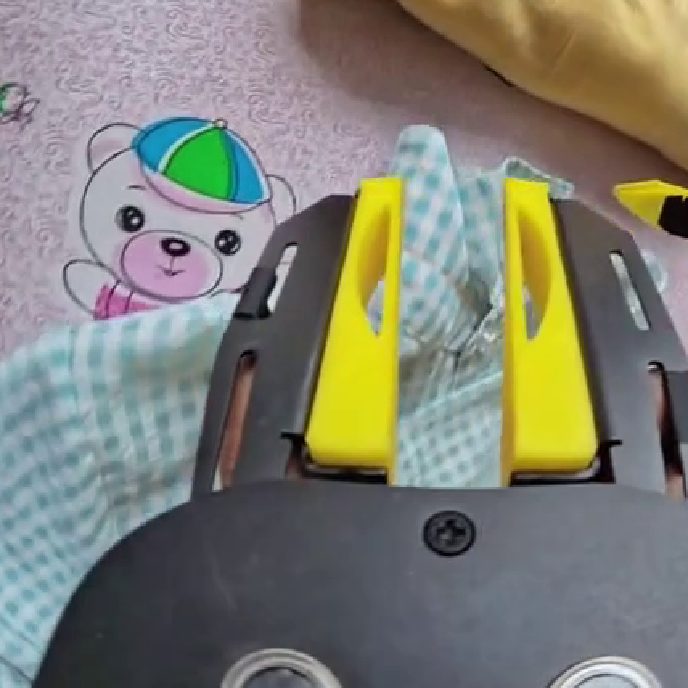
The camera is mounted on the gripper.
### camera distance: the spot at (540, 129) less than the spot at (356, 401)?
no

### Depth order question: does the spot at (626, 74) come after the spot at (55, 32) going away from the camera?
yes

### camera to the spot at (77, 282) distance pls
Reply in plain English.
Depth: 23 cm.

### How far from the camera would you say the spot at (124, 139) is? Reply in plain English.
I'd say 22 cm.

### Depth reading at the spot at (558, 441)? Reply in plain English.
It's about 7 cm away.

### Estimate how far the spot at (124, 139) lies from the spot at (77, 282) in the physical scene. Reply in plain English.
Close to 8 cm.

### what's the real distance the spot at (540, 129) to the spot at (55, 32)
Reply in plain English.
Estimated: 37 cm.

